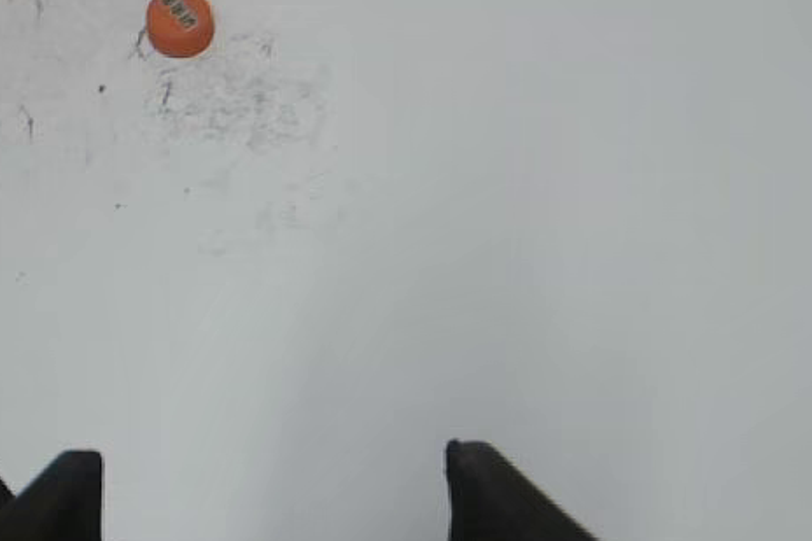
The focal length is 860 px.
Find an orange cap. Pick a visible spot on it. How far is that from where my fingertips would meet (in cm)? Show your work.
Where the fingertips would meet: pixel (277, 517), depth ~ 12.1 cm
Orange cap: pixel (179, 14), depth ~ 37.6 cm
Ahead = object depth - fingertip depth = 37.6 - 12.1 = 25.5 cm
Right of the fingertips ~ -4.5 cm
Down from the fingertips ~ -16.6 cm
Straight-line distance = sqrt(ahead**2 + right**2 + down**2) = sqrt(25.5**2 + (-4.5)**2 + (-16.6)**2) = 30.8 cm
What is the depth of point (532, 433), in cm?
32.0
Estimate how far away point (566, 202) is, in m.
0.358
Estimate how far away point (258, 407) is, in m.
0.323
